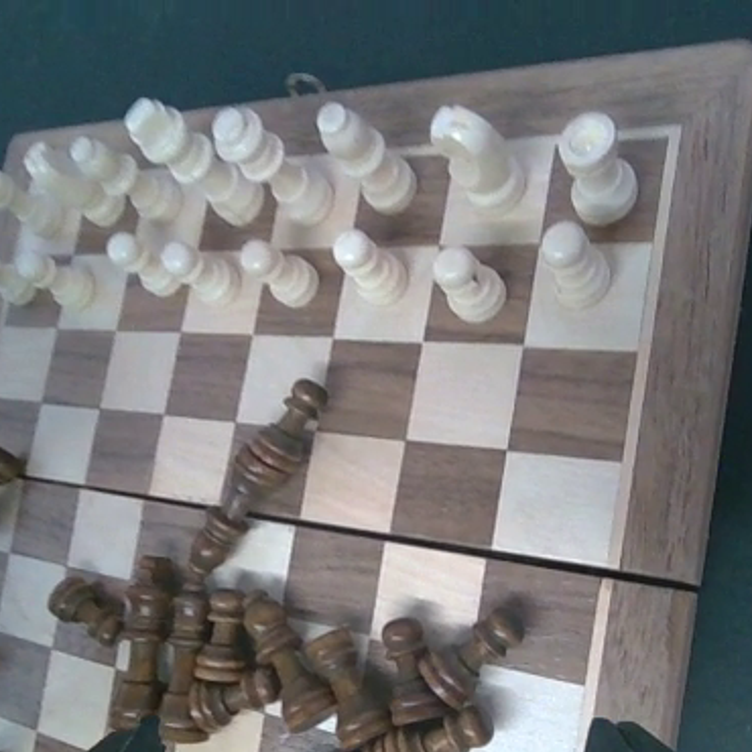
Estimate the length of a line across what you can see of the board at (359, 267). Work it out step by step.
Actual size ≈ 14.2 cm
Edges: (319, 523), (388, 85)
Size in the image = √((388 − 319)² + (523 − 85)²) = 443 px
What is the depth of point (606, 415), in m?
0.208
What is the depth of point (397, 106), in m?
0.252
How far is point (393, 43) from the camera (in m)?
0.284
